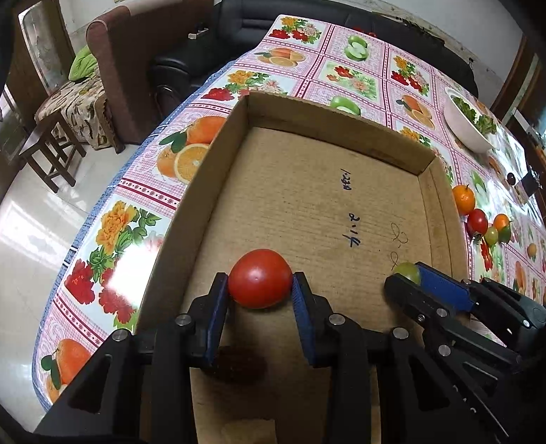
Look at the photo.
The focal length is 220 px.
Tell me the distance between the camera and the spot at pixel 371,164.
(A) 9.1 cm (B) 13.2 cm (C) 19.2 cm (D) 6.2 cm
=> C
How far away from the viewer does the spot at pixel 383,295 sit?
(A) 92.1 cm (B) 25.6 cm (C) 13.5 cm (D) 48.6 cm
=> C
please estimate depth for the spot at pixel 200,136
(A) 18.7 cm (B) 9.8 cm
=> A
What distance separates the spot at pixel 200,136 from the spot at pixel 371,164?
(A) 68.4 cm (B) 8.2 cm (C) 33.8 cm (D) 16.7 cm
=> D
